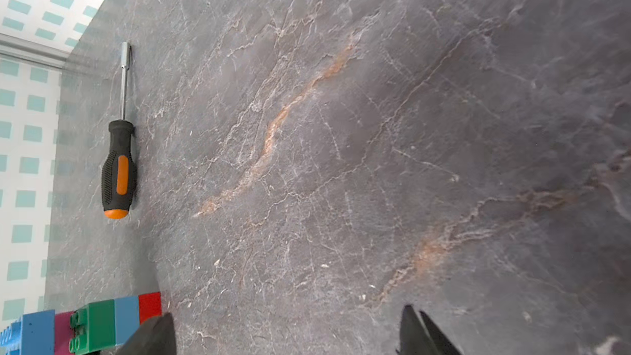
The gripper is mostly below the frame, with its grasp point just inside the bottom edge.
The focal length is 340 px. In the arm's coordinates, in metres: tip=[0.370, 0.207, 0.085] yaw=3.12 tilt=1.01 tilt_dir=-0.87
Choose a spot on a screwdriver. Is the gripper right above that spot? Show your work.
Screwdriver: at (120, 169)
Going straight down, the gripper lands at: (409, 306)
Gap right in the picture: about -0.290 m
Gap up in the picture: about 0.085 m
Picture right, in the arm's axes = (cos(yaw), sin(yaw)) = (cos(3.12), sin(3.12)) = (-1.000, 0.022)
Picture up, in the arm's axes = (-sin(yaw), cos(yaw)) = (-0.022, -1.000)
Move = gap right * picture right + gap up * picture up = -0.290 * (-1.000, 0.022) + 0.085 * (-0.022, -1.000) = (0.288, -0.091) m
New position = tip + move = (0.370, 0.207) + (0.288, -0.091) = (0.658, 0.116) m
Distance to move = sqrt(0.288^2 + (-0.091)^2) = 0.302 m
Lined up (within 0.02 m)? 0.302 >= 0.02, so no
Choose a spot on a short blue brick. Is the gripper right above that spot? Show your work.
Short blue brick: at (126, 305)
Going straight down, the gripper lands at: (409, 306)
Gap right in the picture: about -0.226 m
Gap up in the picture: about -0.028 m
Picture right, in the arm's axes = (cos(yaw), sin(yaw)) = (cos(3.12), sin(3.12)) = (-1.000, 0.022)
Picture up, in the arm's axes = (-sin(yaw), cos(yaw)) = (-0.022, -1.000)
Move = gap right * picture right + gap up * picture up = -0.226 * (-1.000, 0.022) + (-0.028) * (-0.022, -1.000) = (0.227, 0.023) m
New position = tip + move = (0.370, 0.207) + (0.227, 0.023) = (0.597, 0.230) m
Distance to move = sqrt(0.227^2 + 0.023^2) = 0.228 m
Lined up (within 0.02 m)? 0.228 >= 0.02, so no
